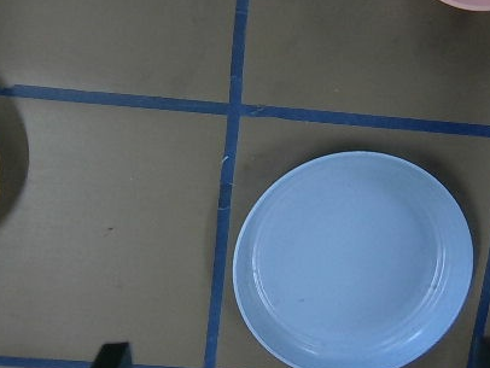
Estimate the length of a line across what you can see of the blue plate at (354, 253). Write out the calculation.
Real span ≈ 20.1 cm
Edges: (233, 265), (472, 265)
Apparent span = 472 - 233 = 239 px
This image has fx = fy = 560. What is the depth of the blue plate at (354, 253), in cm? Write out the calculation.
Depth = focal length * real span / apparent span = 560 * 20.1 / 239 = 47.1 cm
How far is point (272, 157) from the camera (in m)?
0.469
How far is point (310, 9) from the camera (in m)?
0.446
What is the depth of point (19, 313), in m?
0.485
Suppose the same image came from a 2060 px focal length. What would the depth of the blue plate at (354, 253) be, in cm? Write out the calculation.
Depth = focal length * real span / apparent span = 2060 * 20.1 / 239 = 173.2 cm
